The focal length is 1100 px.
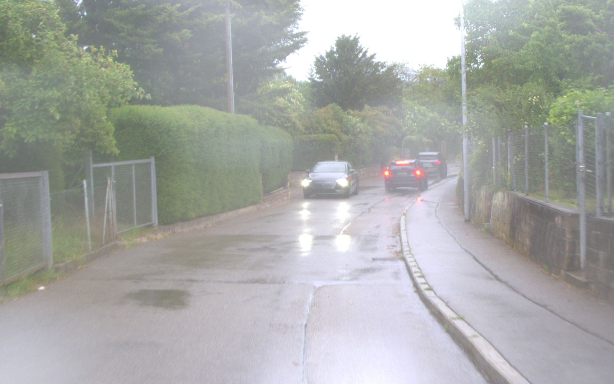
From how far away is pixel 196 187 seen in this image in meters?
25.1

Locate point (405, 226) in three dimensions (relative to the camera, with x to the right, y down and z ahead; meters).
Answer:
(2.25, 0.86, 24.54)

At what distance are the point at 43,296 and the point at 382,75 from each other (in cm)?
5589

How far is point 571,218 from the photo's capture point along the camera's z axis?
1334cm

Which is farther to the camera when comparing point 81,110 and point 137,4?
point 137,4

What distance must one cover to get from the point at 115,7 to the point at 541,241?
84.4 feet

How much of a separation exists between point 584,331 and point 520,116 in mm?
11321

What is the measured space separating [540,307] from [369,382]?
140 inches

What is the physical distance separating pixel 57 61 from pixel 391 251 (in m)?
6.16

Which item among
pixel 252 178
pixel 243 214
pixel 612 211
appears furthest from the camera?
pixel 252 178

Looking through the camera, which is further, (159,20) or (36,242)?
(159,20)

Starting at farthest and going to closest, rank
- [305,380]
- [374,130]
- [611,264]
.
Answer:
1. [374,130]
2. [611,264]
3. [305,380]

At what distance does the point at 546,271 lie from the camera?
13.8 metres

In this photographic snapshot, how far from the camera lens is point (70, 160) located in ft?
68.9

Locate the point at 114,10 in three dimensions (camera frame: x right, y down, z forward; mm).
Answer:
(-6626, -6136, 38188)

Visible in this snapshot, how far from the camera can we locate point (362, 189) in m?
44.4

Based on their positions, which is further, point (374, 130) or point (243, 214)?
point (374, 130)

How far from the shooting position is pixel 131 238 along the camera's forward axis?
20.0 metres

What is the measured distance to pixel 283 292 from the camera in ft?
42.7

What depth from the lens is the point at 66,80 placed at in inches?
678

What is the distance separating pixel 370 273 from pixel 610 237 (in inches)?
175

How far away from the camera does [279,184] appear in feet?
128

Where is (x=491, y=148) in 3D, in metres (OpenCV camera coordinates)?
(4.13, -0.88, 24.22)
